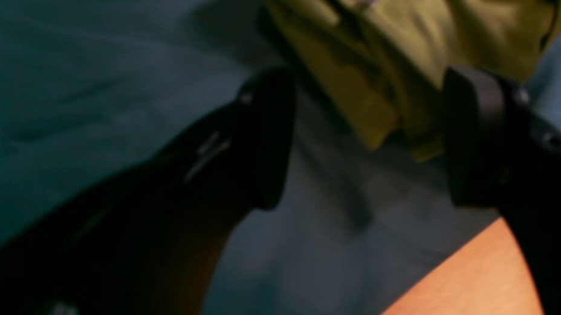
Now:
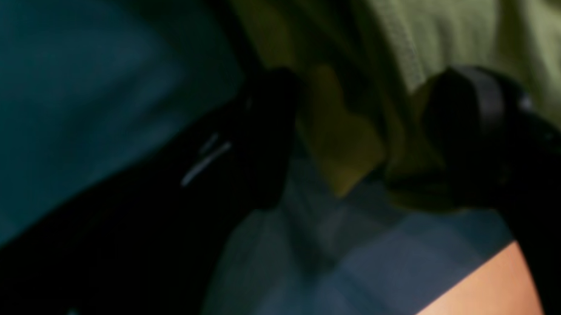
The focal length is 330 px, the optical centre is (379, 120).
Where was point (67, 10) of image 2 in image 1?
[204, 63]
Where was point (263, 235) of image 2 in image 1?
[328, 187]
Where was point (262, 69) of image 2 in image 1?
[312, 80]
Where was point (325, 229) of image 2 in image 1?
[369, 182]
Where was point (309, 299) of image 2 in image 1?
[366, 232]
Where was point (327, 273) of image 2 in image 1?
[376, 213]
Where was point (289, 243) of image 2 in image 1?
[346, 192]
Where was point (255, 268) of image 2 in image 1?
[326, 209]
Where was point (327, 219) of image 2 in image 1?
[369, 175]
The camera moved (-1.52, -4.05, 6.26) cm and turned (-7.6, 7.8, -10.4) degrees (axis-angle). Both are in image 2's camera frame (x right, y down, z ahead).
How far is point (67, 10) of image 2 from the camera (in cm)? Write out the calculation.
Match in image 1: (204, 63)
Lens distortion: too large to triangulate
Depth ≈ 10.3 cm
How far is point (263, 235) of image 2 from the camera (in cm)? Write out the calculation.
Match in image 1: (328, 187)
Lens distortion: small
Corrected for the turn = (328, 187) rotated by (7.6, -7.8, 10.4) degrees = (275, 129)
Parallax in y = 129 - 235 = -106 px
Pixels from centre = 129 - 120 = 9 px
Depth = (focal length · move down - pixels from centre · move ahead) / parallax = (330 · (-4.05) - 9 · 6.26) / (-106) = (-1336.5 - 56.34) / (-106) = -1392.84 / (-106) = 13.1 cm
